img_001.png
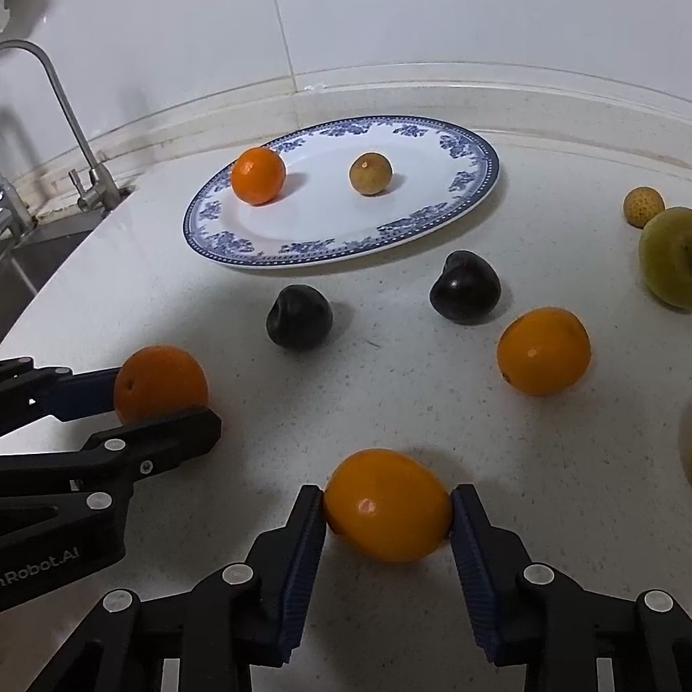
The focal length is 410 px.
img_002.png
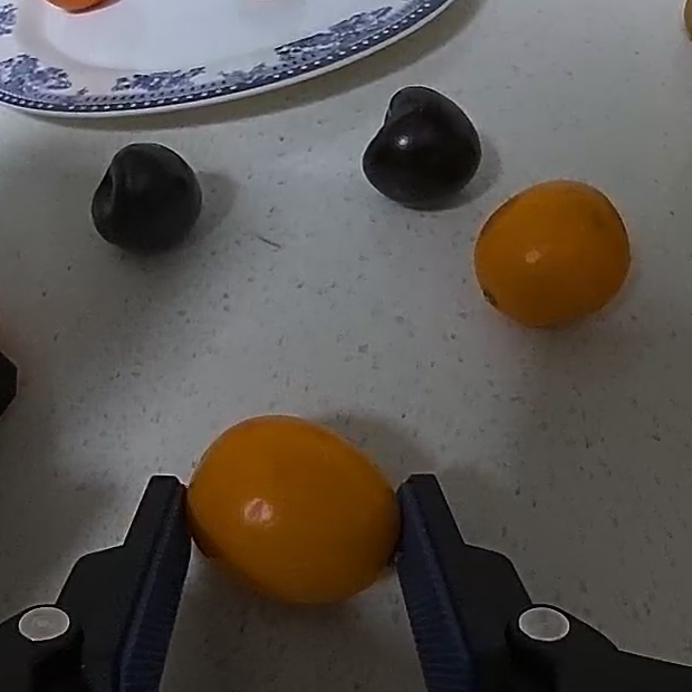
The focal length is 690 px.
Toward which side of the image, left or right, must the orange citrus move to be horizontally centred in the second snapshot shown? left
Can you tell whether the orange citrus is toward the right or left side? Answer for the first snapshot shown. right
